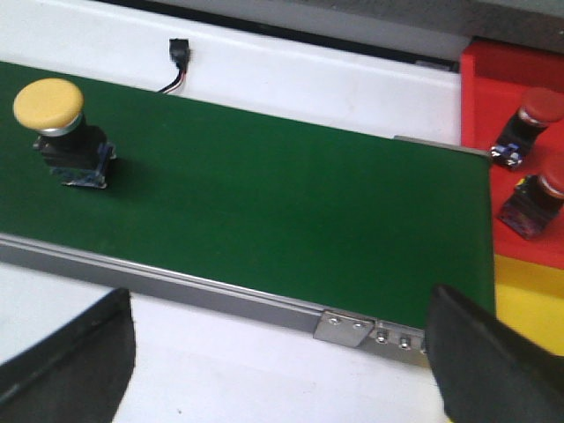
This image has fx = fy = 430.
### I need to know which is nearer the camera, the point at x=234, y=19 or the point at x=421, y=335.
The point at x=421, y=335

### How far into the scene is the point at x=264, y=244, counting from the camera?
About 29.8 cm

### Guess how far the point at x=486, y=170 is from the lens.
About 33.9 cm

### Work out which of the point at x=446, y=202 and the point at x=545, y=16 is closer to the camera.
The point at x=446, y=202

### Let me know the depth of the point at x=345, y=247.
About 30.0 cm

